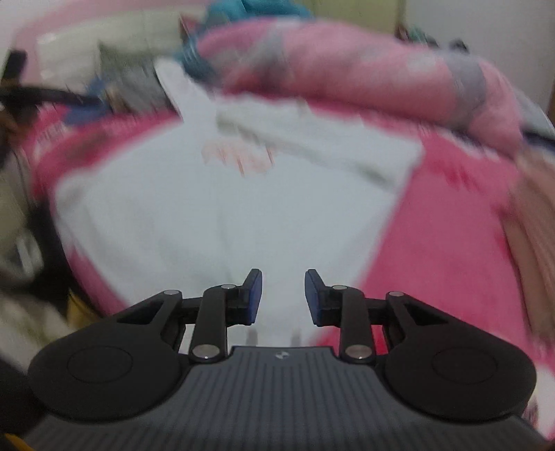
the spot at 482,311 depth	200 millimetres
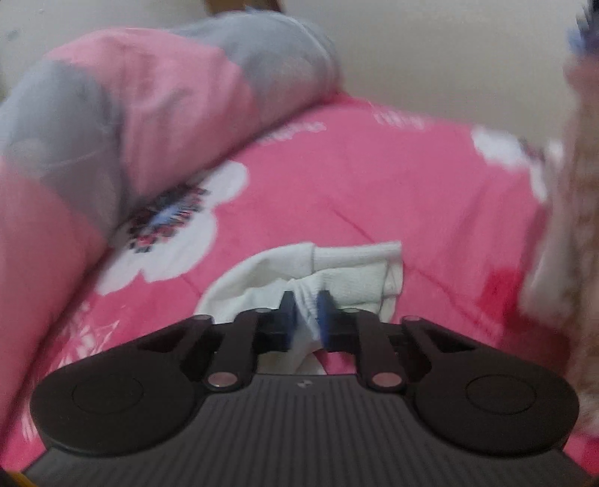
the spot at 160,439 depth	36 millimetres
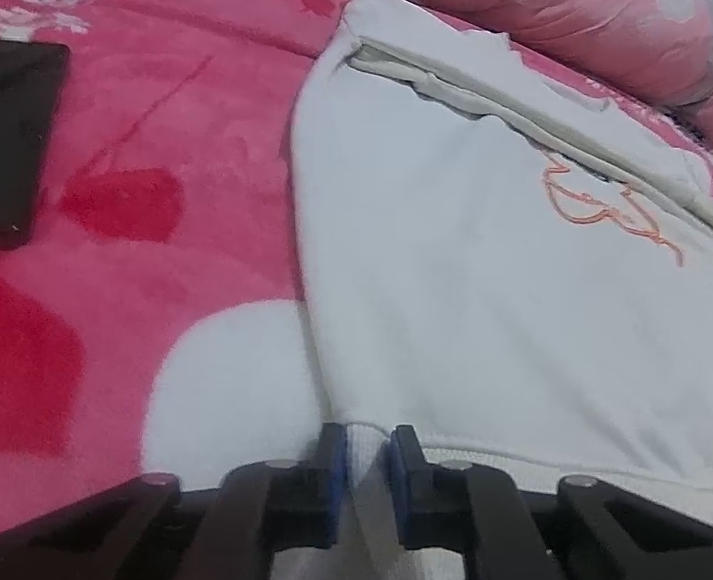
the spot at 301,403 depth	171 millimetres
